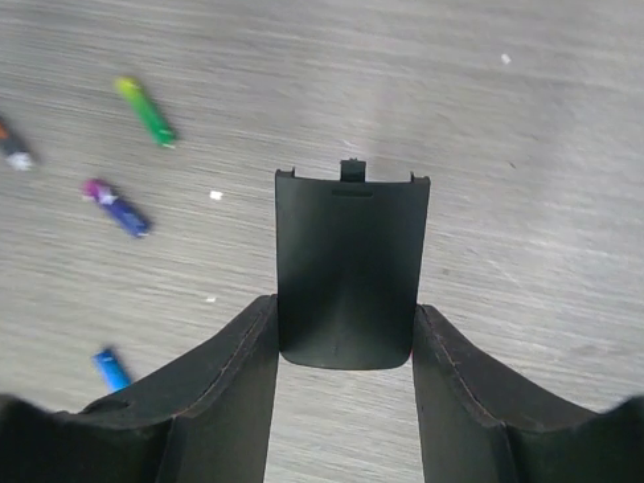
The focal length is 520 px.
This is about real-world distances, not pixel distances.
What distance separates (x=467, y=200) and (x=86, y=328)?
9.68 inches

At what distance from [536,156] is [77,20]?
10.38 inches

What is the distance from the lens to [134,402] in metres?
0.076

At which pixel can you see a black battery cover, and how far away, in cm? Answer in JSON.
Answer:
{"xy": [349, 257], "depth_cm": 13.3}

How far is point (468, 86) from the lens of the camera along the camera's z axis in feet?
0.867

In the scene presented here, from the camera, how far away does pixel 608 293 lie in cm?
26.8

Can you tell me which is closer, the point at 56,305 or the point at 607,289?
the point at 607,289

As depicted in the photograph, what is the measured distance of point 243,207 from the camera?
299 mm

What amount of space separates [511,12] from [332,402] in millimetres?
236

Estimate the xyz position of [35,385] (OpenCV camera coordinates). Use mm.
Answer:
(-188, 95, 348)

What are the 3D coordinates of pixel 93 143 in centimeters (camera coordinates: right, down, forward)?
(-13.3, -5.7, 31.0)

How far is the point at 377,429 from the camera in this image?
0.307 metres

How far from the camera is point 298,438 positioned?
1.045 ft

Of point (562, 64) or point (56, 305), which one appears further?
point (56, 305)

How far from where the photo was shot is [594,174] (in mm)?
259

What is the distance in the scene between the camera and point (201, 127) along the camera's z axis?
11.66 inches

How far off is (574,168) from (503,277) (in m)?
0.068

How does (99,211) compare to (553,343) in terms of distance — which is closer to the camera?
(553,343)
